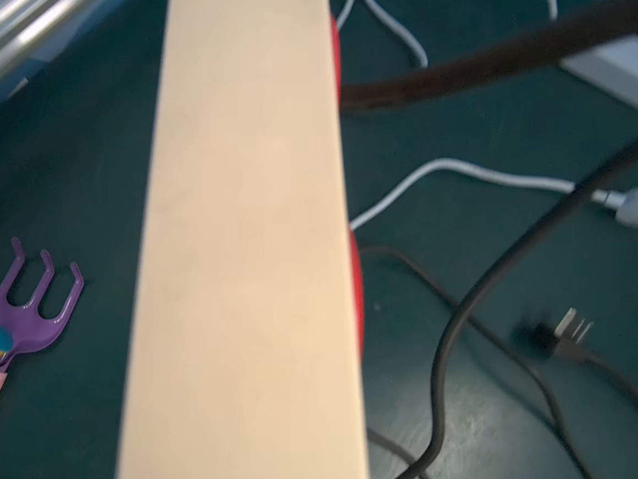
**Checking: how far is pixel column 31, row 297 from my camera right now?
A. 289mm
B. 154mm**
A

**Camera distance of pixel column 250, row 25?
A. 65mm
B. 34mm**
A

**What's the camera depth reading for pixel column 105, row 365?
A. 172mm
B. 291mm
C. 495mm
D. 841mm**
B

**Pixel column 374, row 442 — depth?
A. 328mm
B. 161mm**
A

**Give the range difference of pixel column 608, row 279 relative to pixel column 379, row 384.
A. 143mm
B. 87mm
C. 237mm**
B

